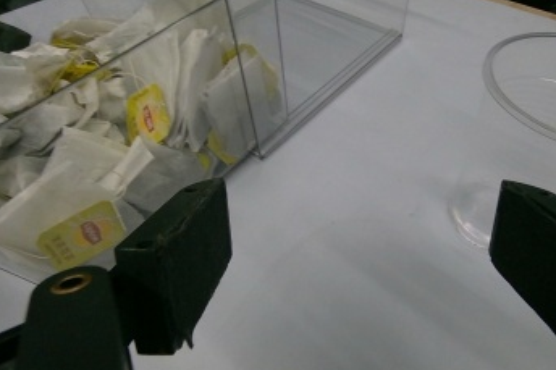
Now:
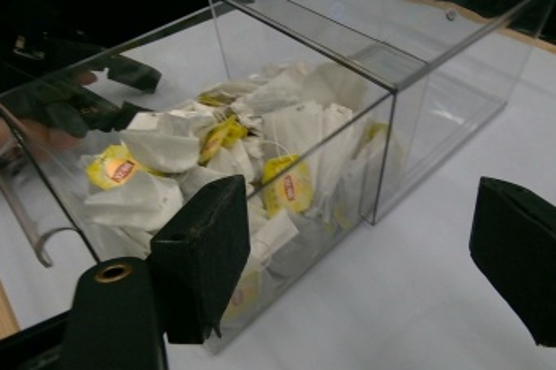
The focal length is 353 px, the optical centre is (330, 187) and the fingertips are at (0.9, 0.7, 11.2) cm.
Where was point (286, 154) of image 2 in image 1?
[145, 85]
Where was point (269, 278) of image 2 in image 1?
[133, 214]
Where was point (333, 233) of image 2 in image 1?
[213, 167]
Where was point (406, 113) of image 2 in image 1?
[261, 28]
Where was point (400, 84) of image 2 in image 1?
out of view
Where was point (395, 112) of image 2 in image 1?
[233, 17]
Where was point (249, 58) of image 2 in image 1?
[117, 3]
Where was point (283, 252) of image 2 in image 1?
[149, 186]
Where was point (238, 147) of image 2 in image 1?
[91, 85]
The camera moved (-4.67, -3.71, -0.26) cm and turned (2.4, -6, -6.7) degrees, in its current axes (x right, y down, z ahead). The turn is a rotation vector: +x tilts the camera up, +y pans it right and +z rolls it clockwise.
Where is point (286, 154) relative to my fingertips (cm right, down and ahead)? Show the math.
Same point in image 1: (145, 85)
Lens distortion: small
With the camera's turn undone = (145, 85) rotated by (-2.4, 6, 6.7) degrees = (203, 87)
Parallax in x = 203 - 286 = -83 px
Pixels from centre = 203 - 330 = -127 px
Depth = (focal length · move right - pixels from centre · move ahead) / parallax = (353 · (-4.67) - (-127) · (-0.26)) / (-83) = (-1648.51 - 33.02) / (-83) = -1681.53 / (-83) = 20.3 cm
Right of the camera = (x - centre x) · depth / focal length = (286 - 330) · 20.3 / 353 = -2.5 cm
Down from the camera = (y - centre y) · depth / focal length = (154 - 187) · 20.3 / 353 = -1.9 cm
From the fingertips = (right, down, depth) - fingertips = (-2.5, -1.9, 20.3) - (0.9, 0.7, 11.2) = (-3.4, -2.6, 9.1) cm
Between the fingers? no
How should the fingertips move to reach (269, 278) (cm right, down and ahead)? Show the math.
Same point in image 1: (133, 214)
Lens distortion: small
With the camera's turn undone = (133, 214) rotated by (-2.4, 6, 6.7) degrees = (176, 207)
Parallax in x = 176 - 269 = -93 px
Pixels from centre = 176 - 330 = -154 px
Depth = (focal length · move right - pixels from centre · move ahead) / parallax = (353 · (-4.67) - (-154) · (-0.26)) / (-93) = (-1648.51 - 40.04) / (-93) = -1688.55 / (-93) = 18.2 cm
Right of the camera = (x - centre x) · depth / focal length = (269 - 330) · 18.2 / 353 = -3.1 cm
Down from the camera = (y - centre y) · depth / focal length = (278 - 187) · 18.2 / 353 = 4.7 cm
From the fingertips = (right, down, depth) - fingertips = (-3.1, 4.7, 18.2) - (0.9, 0.7, 11.2) = (-4.0, 4.0, 7.0) cm
Between the fingers? no
